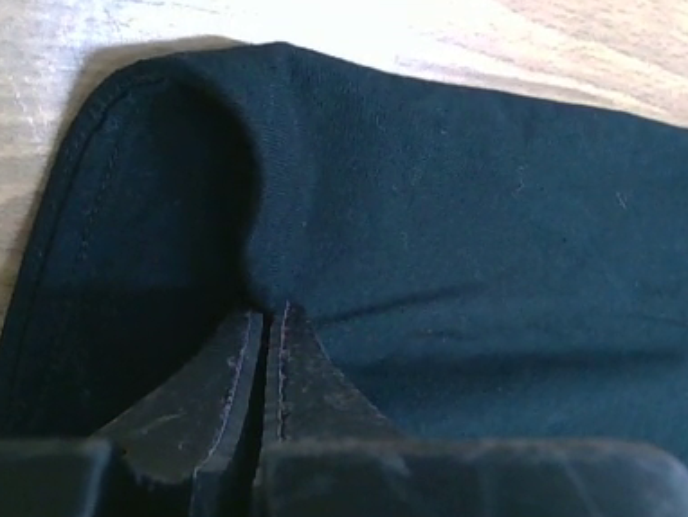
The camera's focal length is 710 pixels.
the black cloth at pixel column 526, row 227 observed depth: 195mm
distance from camera to the point at column 326, row 218: 155mm
the point at column 107, row 27 range from camera: 120mm
